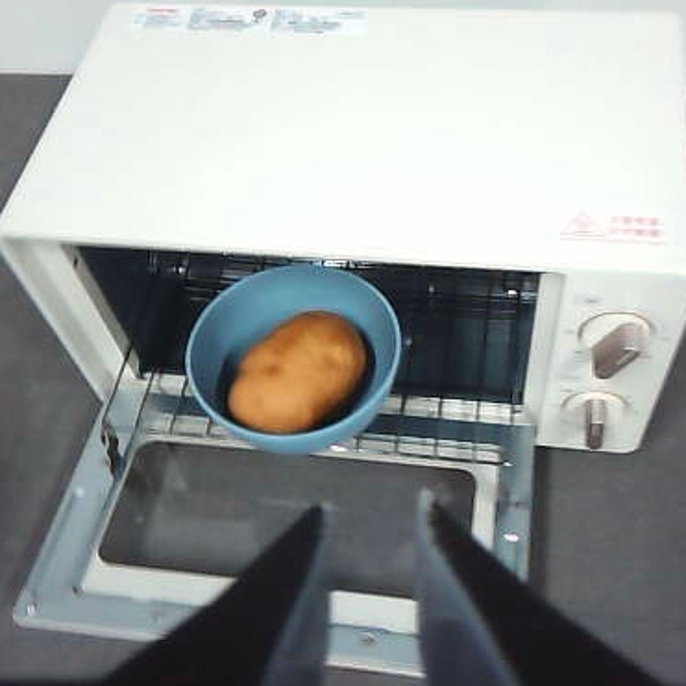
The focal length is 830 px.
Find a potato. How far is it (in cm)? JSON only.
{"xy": [298, 372], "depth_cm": 45.3}
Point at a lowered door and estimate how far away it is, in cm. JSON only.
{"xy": [71, 596], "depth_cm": 48.6}
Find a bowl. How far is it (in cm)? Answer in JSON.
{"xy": [219, 337], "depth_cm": 49.1}
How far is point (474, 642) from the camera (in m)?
0.091
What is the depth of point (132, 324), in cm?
51.5
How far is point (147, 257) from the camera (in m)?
0.528
